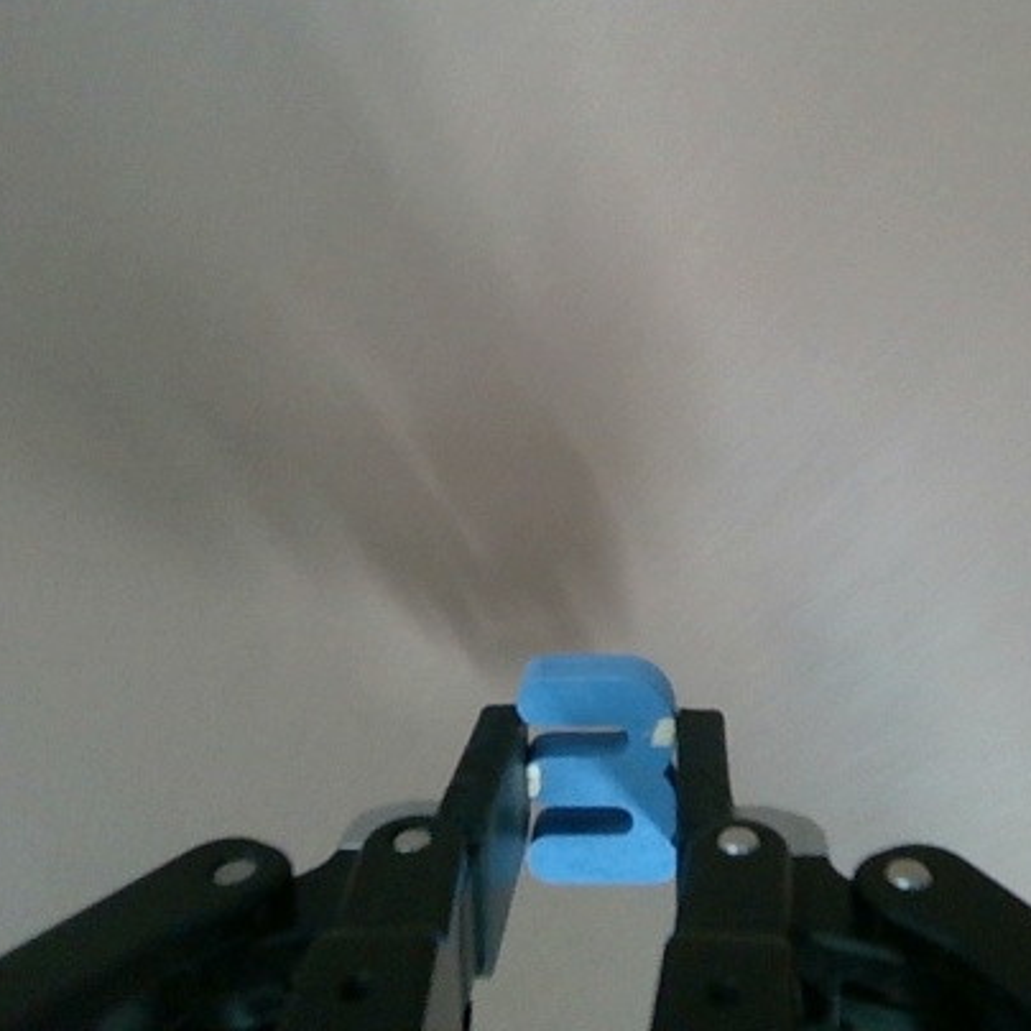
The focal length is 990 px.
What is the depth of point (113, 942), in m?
0.097
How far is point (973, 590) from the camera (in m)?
0.201
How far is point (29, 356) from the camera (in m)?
0.172
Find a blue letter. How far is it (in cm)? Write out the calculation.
Location: (598, 777)
Edge pixels: (594, 656), (600, 884)
Size in the image = √((600 − 594)² + (884 − 656)²) = 228 px
Actual size ≈ 3.6 cm
Distance from the camera = focal length × actual size ÷ size in the image = 990 × 3.6 ÷ 228 = 15.6 cm
